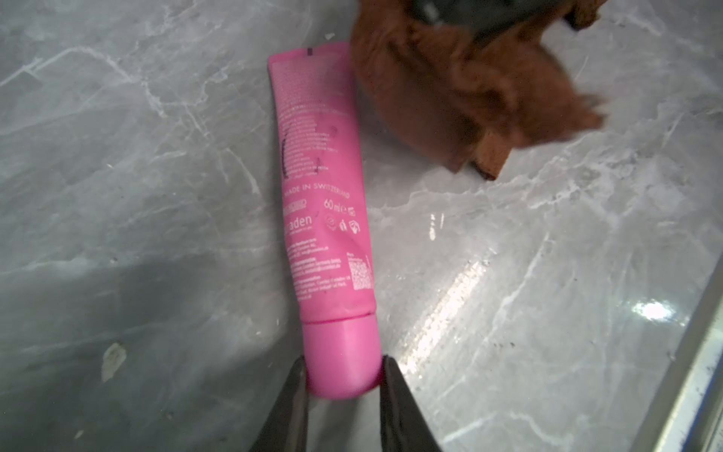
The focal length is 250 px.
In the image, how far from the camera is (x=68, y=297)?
10.6cm

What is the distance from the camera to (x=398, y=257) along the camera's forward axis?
0.12 m

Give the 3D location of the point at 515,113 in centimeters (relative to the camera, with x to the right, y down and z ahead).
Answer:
(4.5, -2.9, 6.9)

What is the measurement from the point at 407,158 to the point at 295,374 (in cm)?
10.5

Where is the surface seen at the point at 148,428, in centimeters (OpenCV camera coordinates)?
(-8.0, 7.4, 9.9)

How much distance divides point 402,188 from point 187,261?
0.10 meters

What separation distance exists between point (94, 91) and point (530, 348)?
9.50 inches

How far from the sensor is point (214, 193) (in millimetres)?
119

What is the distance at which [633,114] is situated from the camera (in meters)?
0.15

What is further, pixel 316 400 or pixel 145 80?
pixel 145 80

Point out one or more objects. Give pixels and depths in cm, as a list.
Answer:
- grey marble table (117,156): 11.9 cm
- pink toothpaste tube (324,195): 10.3 cm

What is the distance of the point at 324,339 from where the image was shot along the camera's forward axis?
0.09 metres

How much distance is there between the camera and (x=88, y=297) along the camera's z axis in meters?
0.11

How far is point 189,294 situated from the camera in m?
0.11

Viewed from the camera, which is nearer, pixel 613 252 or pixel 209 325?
pixel 209 325

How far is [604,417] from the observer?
0.378 ft

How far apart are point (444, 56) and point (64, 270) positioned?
0.541 feet
